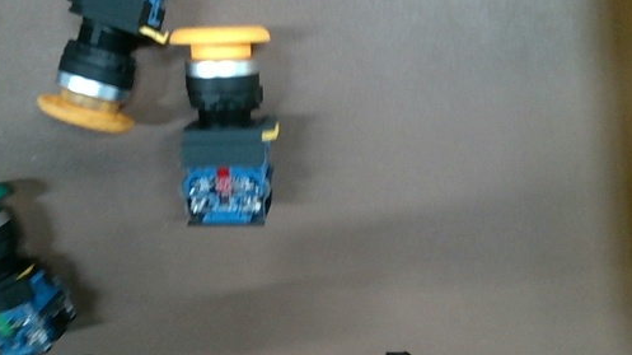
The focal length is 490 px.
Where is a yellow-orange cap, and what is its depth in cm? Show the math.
Location: (212, 42)
Endpoints: (219, 27), (220, 59)
Size in pixels = √((220 - 219)² + (59 - 27)²) = 32 px
True size ≈ 1.1 cm
Depth = focal length · true size / size in pixels = 490 · 1.1 / 32 = 16.8 cm
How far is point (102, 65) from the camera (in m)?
0.188
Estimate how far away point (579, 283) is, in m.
0.223
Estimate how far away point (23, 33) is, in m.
0.216
